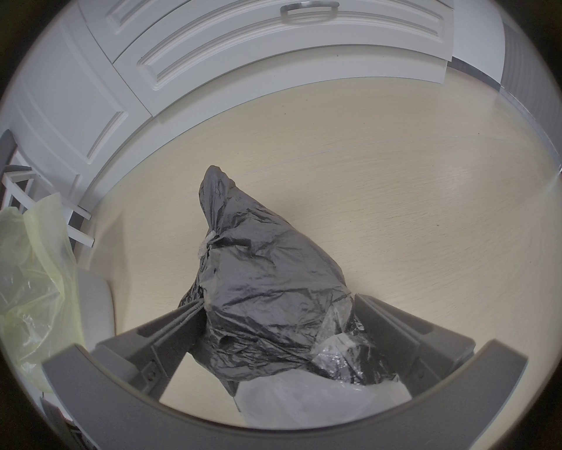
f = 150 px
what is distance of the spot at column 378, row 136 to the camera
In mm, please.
It's roughly 142 mm from the lens.
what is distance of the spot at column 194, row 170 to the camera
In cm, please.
Approximately 20.2 cm.
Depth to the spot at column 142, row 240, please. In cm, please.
It's roughly 17.2 cm from the lens.
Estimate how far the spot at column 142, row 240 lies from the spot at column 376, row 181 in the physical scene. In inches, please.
Around 11.8 in, point to point.
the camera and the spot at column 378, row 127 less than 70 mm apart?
nope
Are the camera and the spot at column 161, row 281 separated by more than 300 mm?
nope
